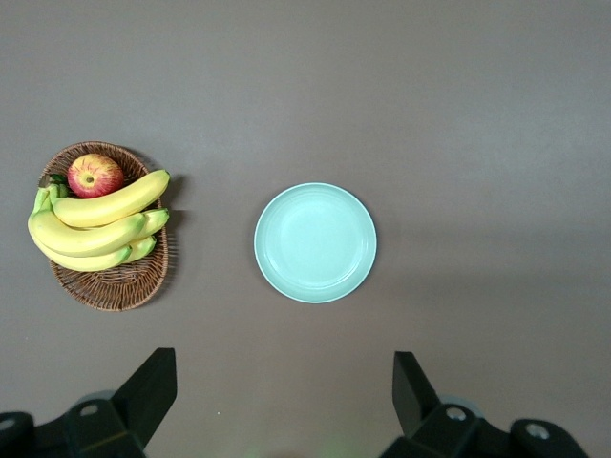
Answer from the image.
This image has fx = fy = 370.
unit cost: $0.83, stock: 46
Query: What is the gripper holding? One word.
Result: Nothing
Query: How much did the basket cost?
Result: I can't tell the basket's price from the photo.
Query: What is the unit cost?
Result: The unit cost is $0.83.
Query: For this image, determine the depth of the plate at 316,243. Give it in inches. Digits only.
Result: 24.5
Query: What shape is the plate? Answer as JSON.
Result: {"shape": "round"}
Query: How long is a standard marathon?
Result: A standard marathon is about 42.2 kilometres long.
